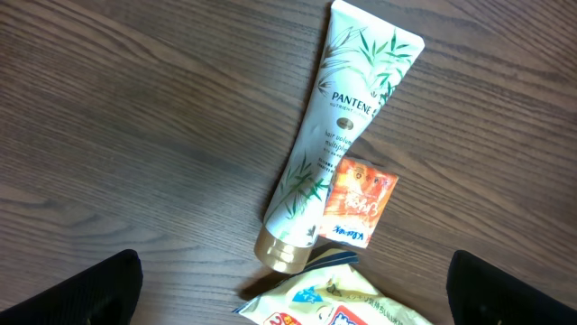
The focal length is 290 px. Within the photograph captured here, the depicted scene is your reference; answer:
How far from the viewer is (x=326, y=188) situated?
21.7cm

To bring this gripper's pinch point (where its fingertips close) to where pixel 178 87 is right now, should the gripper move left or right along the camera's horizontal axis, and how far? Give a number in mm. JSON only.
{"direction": "left", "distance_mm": 89}

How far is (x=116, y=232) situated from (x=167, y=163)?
85mm

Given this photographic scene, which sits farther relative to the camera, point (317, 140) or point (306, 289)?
point (306, 289)

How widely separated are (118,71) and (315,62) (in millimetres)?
156

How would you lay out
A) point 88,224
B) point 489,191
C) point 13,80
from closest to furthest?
point 13,80
point 88,224
point 489,191

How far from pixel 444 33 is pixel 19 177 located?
37.8cm

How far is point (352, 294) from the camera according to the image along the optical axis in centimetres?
29.6

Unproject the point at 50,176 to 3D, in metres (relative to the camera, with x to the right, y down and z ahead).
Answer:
(-0.205, 0.011, 0.247)

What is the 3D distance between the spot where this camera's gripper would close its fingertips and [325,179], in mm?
124

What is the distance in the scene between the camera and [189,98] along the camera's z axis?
239 mm

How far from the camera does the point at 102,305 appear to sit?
7.5cm

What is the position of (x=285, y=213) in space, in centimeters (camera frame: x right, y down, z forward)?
(-0.3, 3.9, 22.9)

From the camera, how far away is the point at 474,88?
26.0 centimetres

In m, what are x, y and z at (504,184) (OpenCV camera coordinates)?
(0.219, 0.022, 0.295)

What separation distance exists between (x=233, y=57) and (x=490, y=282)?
0.22 metres

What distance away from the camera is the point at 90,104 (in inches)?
9.14

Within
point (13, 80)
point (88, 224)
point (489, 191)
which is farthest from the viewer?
point (489, 191)

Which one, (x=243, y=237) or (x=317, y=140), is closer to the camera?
(x=317, y=140)

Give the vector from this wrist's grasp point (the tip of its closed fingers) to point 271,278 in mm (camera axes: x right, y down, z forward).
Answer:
(-18, 86, 208)

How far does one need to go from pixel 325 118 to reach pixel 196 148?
0.11 metres

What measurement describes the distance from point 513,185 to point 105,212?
397 mm

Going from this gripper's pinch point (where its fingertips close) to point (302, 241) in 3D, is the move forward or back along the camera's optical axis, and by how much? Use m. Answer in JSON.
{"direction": "forward", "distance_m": 0.135}

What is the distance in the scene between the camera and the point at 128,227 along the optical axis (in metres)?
0.27

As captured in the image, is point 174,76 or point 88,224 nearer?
point 174,76

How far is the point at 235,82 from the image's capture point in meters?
0.24

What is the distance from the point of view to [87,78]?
0.23 metres
